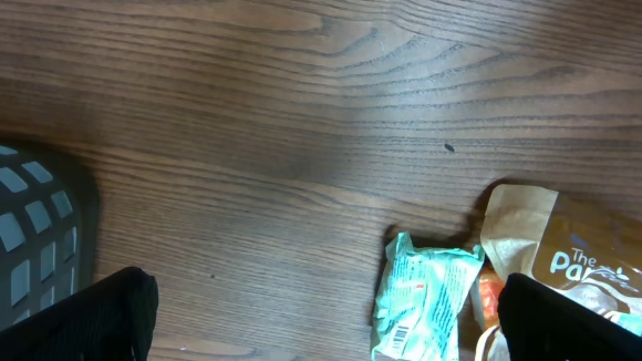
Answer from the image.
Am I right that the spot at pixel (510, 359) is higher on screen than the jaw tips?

No

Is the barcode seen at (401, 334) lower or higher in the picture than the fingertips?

Lower

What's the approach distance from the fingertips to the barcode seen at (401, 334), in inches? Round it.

Approx. 5 inches

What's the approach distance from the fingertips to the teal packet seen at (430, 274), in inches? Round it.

Approx. 5 inches

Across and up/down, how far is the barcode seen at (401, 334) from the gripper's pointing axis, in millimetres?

Right by 62 millimetres, then down by 177 millimetres

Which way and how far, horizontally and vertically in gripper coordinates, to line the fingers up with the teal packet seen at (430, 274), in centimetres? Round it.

Right by 8 centimetres, then down by 12 centimetres

